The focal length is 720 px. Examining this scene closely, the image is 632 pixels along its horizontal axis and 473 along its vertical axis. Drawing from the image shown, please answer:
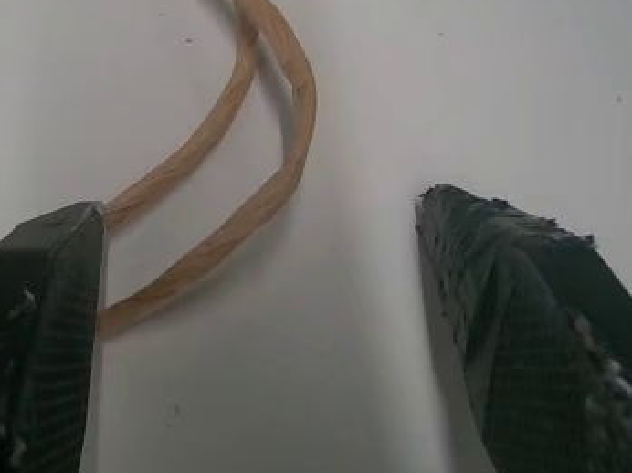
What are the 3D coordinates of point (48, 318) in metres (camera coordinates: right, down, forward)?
(-0.027, 0.008, 0.071)

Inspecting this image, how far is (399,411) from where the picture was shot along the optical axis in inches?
3.94

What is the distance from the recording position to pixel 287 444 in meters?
0.10

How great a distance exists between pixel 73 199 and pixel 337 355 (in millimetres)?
45

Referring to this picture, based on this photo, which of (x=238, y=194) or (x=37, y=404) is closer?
(x=37, y=404)

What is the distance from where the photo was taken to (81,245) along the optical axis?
0.294 ft

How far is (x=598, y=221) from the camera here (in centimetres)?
10.8

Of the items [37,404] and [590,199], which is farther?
[590,199]

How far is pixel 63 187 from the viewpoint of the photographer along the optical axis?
4.27 inches

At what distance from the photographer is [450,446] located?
0.10 meters

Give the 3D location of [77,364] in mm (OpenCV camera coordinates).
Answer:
(-28, 15, 86)

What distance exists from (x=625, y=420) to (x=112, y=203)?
0.237ft

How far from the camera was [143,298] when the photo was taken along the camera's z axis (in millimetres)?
102

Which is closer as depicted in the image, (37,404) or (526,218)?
(37,404)

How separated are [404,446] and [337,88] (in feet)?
0.18

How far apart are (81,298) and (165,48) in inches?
1.90

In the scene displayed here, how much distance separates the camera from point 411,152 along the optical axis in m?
0.11

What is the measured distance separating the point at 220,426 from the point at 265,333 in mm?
14

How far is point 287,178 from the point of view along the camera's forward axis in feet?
0.35

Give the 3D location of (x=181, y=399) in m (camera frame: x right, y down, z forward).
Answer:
(-0.018, 0.022, 0.100)
